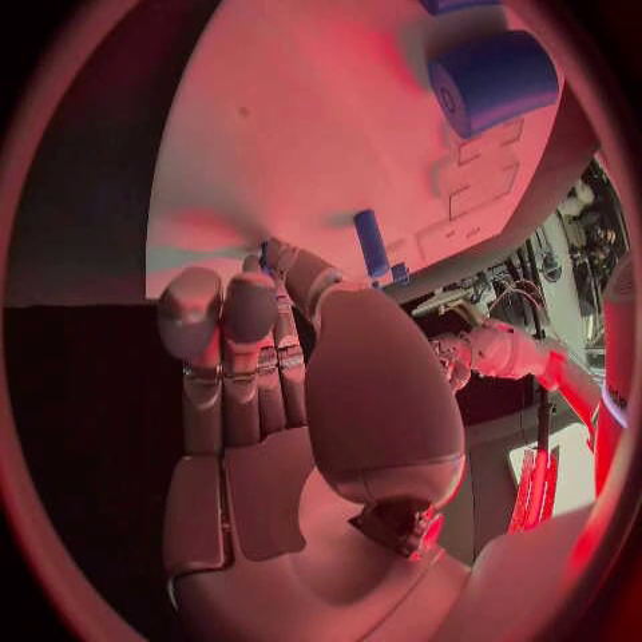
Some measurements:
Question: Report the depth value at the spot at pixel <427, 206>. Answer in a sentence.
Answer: Relative to the camera, the spot at pixel <427, 206> sits at a depth of 13 cm.

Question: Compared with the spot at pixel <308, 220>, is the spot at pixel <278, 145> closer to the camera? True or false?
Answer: True.

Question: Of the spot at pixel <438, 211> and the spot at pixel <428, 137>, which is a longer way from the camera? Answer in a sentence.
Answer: As for the spot at pixel <438, 211> and the spot at pixel <428, 137>, the farther away is the spot at pixel <438, 211>.

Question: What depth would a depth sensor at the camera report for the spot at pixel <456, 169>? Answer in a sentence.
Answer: In camera coordinates, the spot at pixel <456, 169> has a depth of 8 cm.

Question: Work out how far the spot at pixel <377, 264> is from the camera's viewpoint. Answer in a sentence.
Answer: Along the camera's viewing axis, the spot at pixel <377, 264> is 11 cm out.

